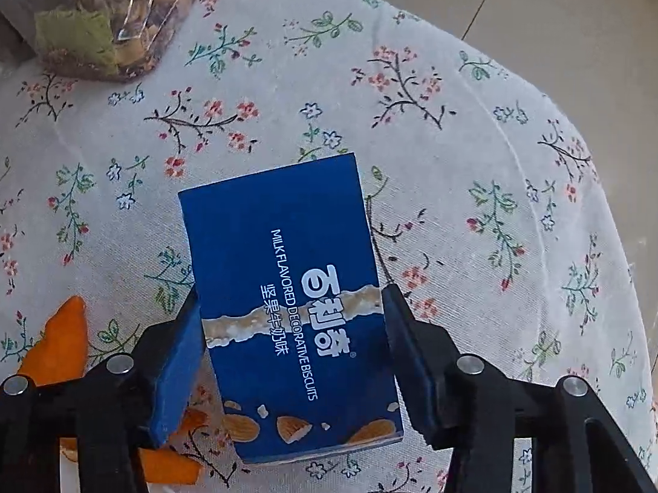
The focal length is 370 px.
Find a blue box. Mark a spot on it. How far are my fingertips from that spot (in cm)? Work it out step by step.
Where the fingertips would meet: pixel (301, 304), depth: about 12.9 cm
Blue box: pixel (293, 290), depth: about 10.2 cm
Ahead = object depth - fingertip depth = 10.2 - 12.9 = -2.7 cm
Right of the fingertips: about -0.3 cm
Down from the fingertips: about -1.2 cm
Straight-line distance = sqrt(ahead^2 + right^2 + down^2) = sqrt((-2.7)^2 + (-0.3)^2 + (-1.2)^2) = 3.0 cm
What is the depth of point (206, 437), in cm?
13.7
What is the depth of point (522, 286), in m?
0.155
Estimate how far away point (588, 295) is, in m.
0.165
